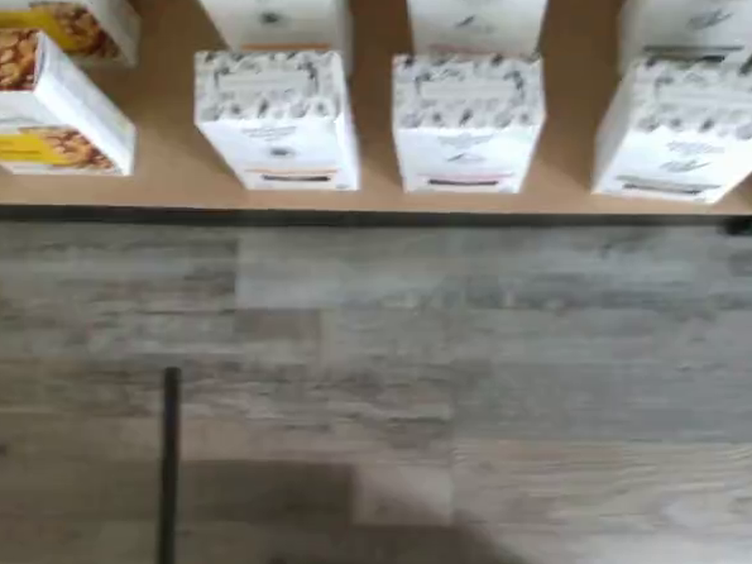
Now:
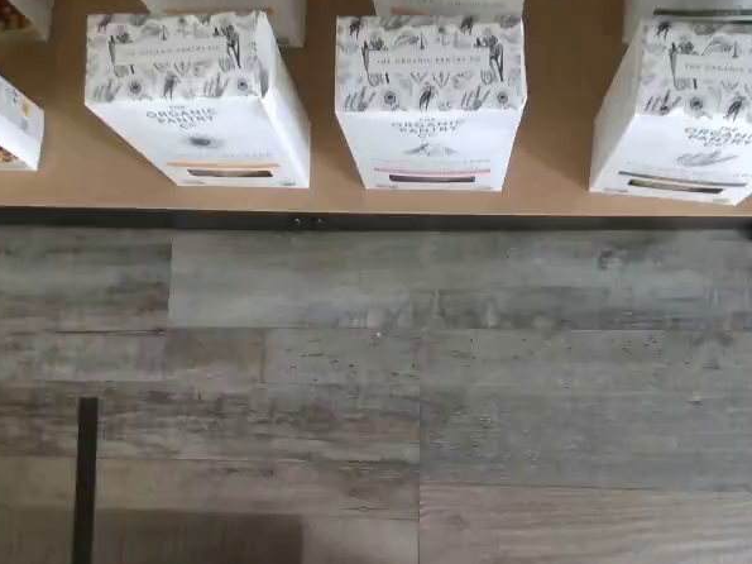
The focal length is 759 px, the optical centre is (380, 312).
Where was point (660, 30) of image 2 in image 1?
[648, 67]
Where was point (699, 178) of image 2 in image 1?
[681, 182]
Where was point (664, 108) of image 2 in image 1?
[651, 126]
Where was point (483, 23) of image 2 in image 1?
[510, 60]
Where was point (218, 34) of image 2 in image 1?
[300, 69]
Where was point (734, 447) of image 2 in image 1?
[716, 405]
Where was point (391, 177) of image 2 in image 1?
[430, 181]
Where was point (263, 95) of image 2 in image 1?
[336, 116]
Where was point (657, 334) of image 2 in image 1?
[651, 312]
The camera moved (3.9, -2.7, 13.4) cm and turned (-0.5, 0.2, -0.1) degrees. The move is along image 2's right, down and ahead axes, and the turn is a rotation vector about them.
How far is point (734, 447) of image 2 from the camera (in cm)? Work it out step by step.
Match in image 1: (716, 405)
Lens distortion: small
Without the rotation = (716, 405) rotated by (0.5, -0.2, 0.1) degrees = (712, 399)
Parallax in y = 399 - 447 = -48 px
Pixels from centre = 399 - 312 = 87 px
Depth = (focal length * move down - pixels from centre * move ahead) / parallax = (759 * (-2.7) - 87 * 13.4) / (-48) = (-2049.3 - 1165.8) / (-48) = -3215.1 / (-48) = 67.0 cm
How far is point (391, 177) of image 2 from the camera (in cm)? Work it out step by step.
Match in image 1: (430, 181)
Lens distortion: small
Without the rotation = (430, 181) rotated by (0.5, -0.2, 0.1) degrees = (428, 174)
Parallax in x = 428 - 391 = 37 px
Pixels from centre = 428 - 380 = 48 px
Depth = (focal length * move right - pixels from centre * move ahead) / parallax = (759 * 3.9 - 48 * 13.4) / 37 = (2960.1 - 643.2) / 37 = 2316.9 / 37 = 62.6 cm
